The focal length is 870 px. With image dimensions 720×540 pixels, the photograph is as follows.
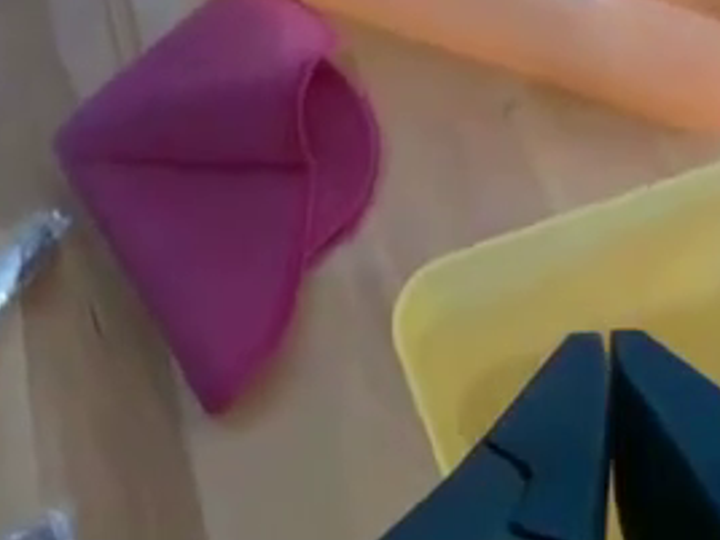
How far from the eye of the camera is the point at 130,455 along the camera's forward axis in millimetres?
282

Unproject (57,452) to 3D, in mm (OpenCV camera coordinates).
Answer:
(-88, 54, 287)

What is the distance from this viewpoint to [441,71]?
0.327 meters

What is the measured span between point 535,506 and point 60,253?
0.922ft

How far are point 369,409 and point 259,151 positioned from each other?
0.095 m

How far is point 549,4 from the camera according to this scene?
27.5cm

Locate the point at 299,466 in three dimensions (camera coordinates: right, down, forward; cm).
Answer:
(-1.6, 5.8, 27.0)

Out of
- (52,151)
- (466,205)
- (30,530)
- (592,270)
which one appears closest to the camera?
(592,270)

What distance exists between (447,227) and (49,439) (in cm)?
13.8

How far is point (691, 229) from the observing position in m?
0.236

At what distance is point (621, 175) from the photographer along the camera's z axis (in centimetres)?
29.6

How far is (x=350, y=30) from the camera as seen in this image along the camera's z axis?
0.341m

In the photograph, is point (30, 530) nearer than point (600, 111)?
Yes

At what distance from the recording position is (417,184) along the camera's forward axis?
1.007ft

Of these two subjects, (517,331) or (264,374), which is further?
(264,374)

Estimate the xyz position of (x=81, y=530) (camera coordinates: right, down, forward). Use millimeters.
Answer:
(-77, 74, 274)

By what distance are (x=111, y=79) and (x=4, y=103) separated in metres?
0.048

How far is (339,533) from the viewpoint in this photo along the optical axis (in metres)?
0.259

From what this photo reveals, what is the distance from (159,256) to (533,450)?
24.0 centimetres

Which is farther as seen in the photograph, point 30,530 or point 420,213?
point 420,213

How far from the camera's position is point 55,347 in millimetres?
303

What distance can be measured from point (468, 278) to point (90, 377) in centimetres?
13.5

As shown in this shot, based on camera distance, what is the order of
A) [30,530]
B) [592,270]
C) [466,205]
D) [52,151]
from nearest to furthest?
[592,270], [30,530], [466,205], [52,151]
